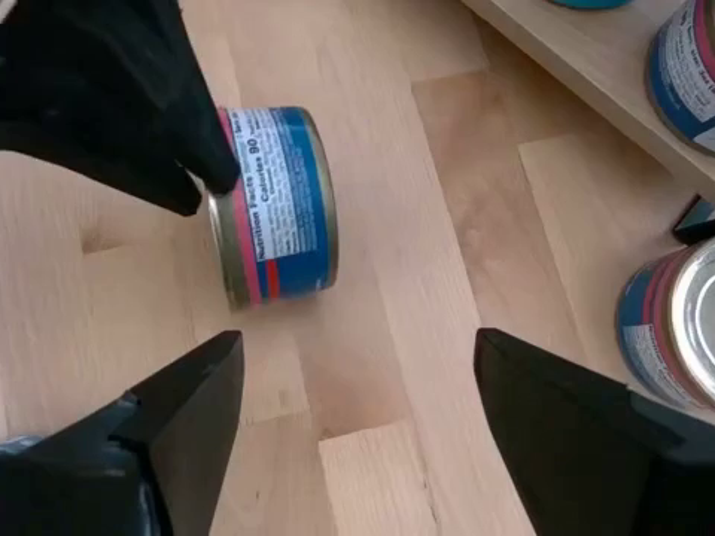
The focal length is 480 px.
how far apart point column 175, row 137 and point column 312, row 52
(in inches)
6.2
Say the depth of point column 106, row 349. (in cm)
22.5
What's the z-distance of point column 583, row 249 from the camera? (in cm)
26.5
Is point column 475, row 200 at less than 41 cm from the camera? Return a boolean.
True
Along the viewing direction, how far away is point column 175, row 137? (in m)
0.135
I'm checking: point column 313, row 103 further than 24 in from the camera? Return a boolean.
False
